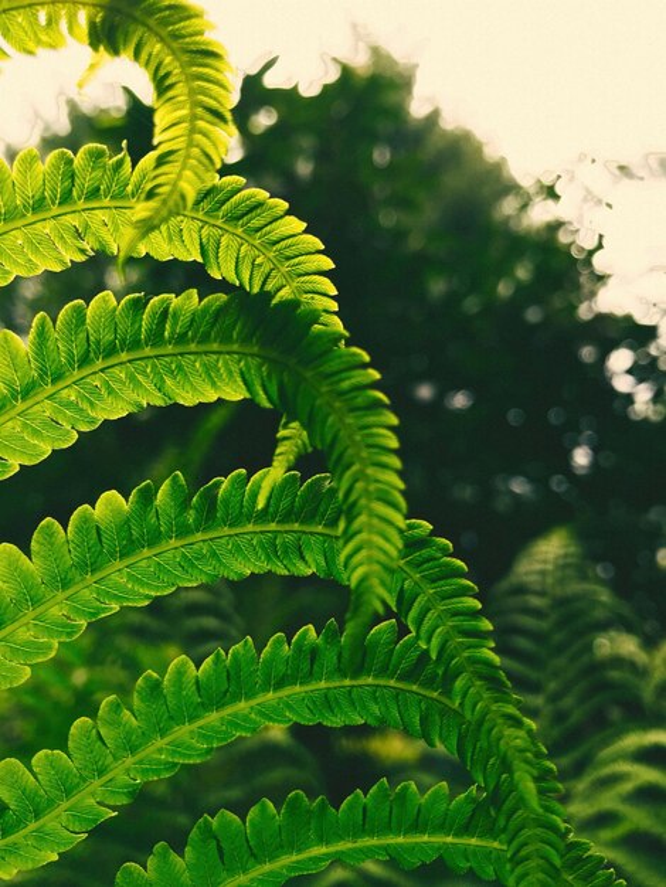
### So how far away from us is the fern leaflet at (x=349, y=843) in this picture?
24.7 cm.

